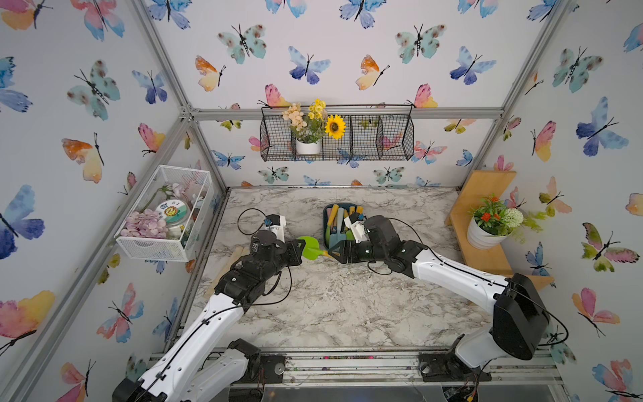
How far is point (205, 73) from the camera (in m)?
0.86
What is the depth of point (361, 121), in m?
0.96
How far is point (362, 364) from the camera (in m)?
0.77
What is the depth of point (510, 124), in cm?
94.4
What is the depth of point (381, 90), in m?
0.91
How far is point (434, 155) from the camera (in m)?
1.13
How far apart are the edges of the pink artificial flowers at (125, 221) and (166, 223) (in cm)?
8.4
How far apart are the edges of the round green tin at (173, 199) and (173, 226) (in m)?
0.08
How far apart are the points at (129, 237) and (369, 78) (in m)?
0.85
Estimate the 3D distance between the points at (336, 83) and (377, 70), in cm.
14.5
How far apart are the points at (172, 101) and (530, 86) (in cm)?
122.6
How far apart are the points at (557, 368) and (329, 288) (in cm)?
72.8
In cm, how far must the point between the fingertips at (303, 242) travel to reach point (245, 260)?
22.8
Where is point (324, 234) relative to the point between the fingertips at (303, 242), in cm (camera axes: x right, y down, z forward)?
5.6, -0.3, 23.0
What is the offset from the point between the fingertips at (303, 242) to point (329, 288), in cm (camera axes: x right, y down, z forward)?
7.6, 18.5, 15.3
